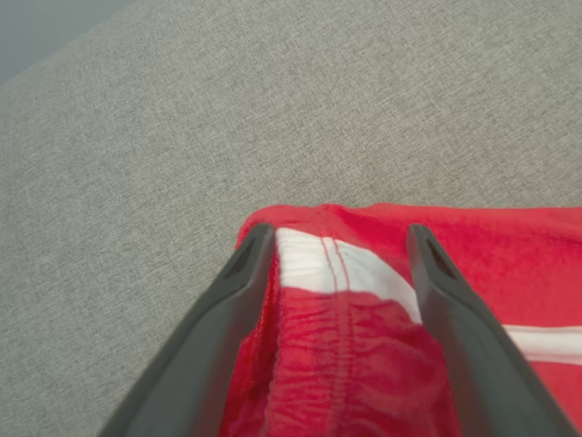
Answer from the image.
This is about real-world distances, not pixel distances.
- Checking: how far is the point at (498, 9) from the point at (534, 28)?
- 2.0 cm
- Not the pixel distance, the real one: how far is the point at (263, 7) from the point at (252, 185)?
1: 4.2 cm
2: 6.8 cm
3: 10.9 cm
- 3
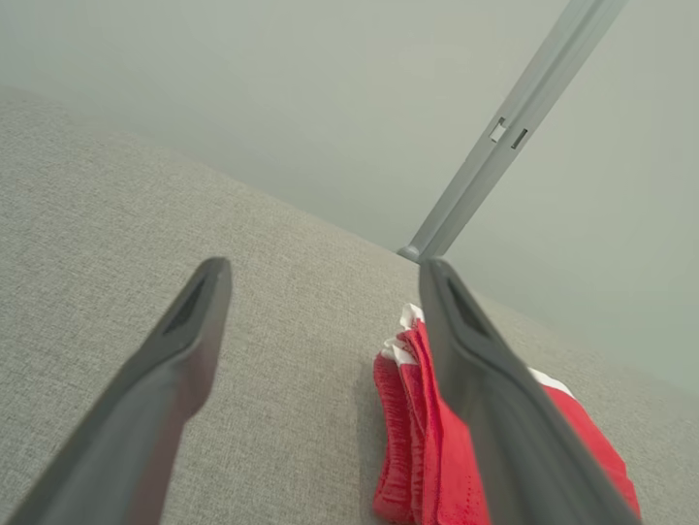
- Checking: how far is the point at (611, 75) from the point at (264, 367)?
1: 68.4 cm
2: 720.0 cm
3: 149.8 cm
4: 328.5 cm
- 1
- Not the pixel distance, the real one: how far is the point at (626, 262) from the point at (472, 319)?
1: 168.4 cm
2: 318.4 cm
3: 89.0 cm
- 3
